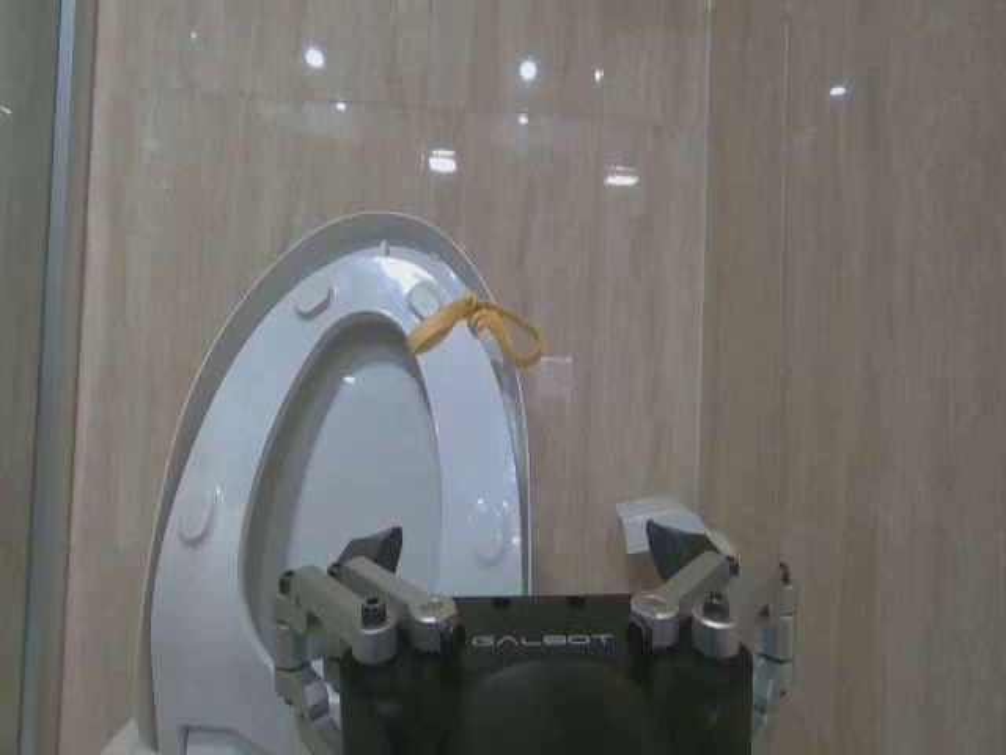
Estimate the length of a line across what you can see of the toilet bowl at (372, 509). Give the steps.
Actual span ≈ 37.8 cm
Edges: (169, 465), (528, 543)
Apparent span = √((528 − 169)² + (543 − 465)²) = 367 px
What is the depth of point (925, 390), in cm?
30.7
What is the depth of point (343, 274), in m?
0.587
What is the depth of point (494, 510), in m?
0.494
